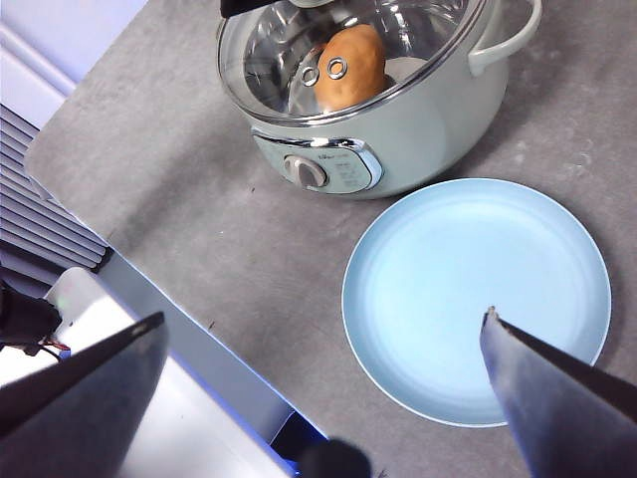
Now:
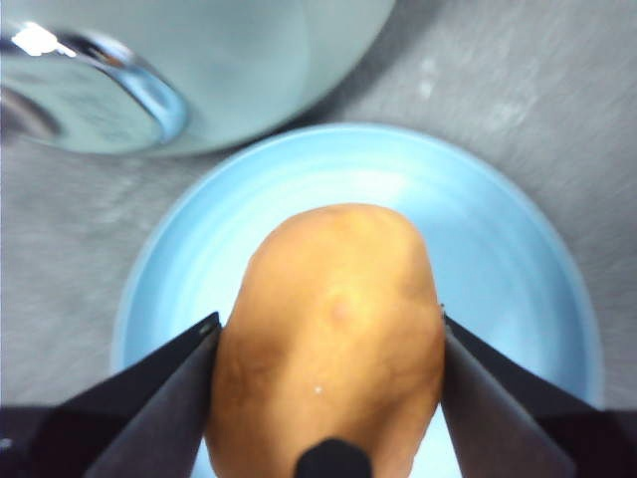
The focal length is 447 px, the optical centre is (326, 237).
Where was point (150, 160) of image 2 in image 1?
[357, 203]
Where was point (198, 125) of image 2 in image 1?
[387, 178]
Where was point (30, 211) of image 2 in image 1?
[295, 230]
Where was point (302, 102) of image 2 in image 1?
[441, 166]
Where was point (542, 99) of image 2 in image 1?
[596, 160]
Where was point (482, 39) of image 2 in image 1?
[556, 128]
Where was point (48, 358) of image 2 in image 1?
[301, 302]
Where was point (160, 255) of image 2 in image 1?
[362, 246]
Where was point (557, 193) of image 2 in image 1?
[604, 214]
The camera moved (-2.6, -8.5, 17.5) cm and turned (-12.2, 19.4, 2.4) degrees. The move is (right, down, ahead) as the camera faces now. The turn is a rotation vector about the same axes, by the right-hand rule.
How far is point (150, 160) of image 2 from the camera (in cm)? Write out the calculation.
In image 1: (357, 203)
Lens distortion: small
Without the rotation = (357, 203) rotated by (12.2, -19.4, -2.4) degrees = (196, 102)
Disparity in y = 102 - 160 = -58 px
Pixels from centre = 102 - 237 = -135 px
Depth = (focal length × move down - pixels from centre × move ahead) / disparity = (447 × (-8.5) - (-135) × 17.5) / (-58) = (-3799.5 - (-2362.5)) / (-58) = -1437 / (-58) = 24.8 cm
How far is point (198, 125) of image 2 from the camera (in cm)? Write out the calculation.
In image 1: (387, 178)
Lens distortion: small
Without the rotation = (387, 178) rotated by (12.2, -19.4, -2.4) degrees = (228, 75)
Disparity in y = 75 - 125 = -50 px
Pixels from centre = 75 - 237 = -162 px
Depth = (focal length × move down - pixels from centre × move ahead) / disparity = (447 × (-8.5) - (-162) × 17.5) / (-50) = (-3799.5 - (-2835)) / (-50) = -964.5 / (-50) = 19.3 cm
